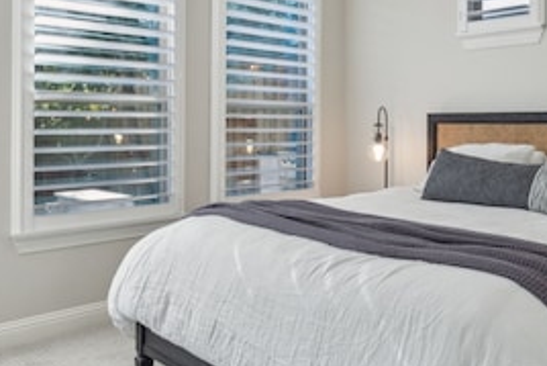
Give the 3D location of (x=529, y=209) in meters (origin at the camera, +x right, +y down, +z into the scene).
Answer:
(1.29, 0.14, 2.99)

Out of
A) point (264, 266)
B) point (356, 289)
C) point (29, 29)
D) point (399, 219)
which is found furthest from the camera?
point (29, 29)

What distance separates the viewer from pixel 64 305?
408 centimetres

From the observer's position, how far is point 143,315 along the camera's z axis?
291cm

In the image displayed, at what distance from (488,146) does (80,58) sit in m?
2.49

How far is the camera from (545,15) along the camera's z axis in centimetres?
366

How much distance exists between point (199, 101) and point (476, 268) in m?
2.90

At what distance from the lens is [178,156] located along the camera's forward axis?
14.2 ft

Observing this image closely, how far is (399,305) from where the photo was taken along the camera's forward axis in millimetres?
1809

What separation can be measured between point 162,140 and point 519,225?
97.8 inches

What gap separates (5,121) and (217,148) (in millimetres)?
1299

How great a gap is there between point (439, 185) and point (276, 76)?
182 centimetres

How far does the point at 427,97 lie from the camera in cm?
453

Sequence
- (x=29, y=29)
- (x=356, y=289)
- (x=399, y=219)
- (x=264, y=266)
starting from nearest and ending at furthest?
(x=356, y=289)
(x=264, y=266)
(x=399, y=219)
(x=29, y=29)

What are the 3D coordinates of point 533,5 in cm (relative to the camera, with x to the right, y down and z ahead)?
(168, -115, 370)

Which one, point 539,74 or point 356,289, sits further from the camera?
point 539,74

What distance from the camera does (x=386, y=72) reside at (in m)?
4.85

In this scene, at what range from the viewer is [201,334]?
255cm

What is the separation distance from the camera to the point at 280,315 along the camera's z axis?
217cm

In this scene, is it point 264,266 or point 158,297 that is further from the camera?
point 158,297

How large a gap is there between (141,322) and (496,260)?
1.66m

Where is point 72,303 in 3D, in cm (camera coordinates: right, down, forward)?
(-112, 68, 411)

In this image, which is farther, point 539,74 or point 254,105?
point 254,105
